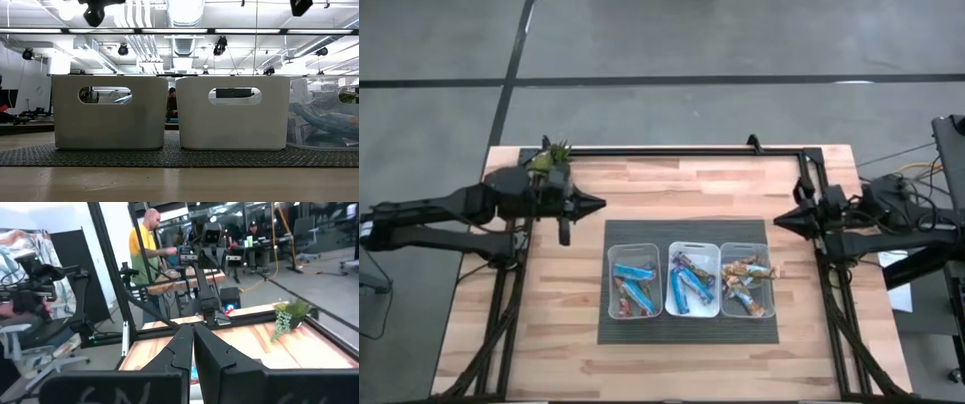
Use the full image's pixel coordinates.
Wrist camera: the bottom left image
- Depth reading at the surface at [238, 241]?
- Depth: 4.30 meters.
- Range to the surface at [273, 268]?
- Around 4.47 meters.
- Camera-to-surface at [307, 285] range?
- Maybe 3.20 meters.
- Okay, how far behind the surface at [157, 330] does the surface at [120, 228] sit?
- by 2.89 meters
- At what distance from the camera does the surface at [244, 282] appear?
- 4.14 meters, roughly.
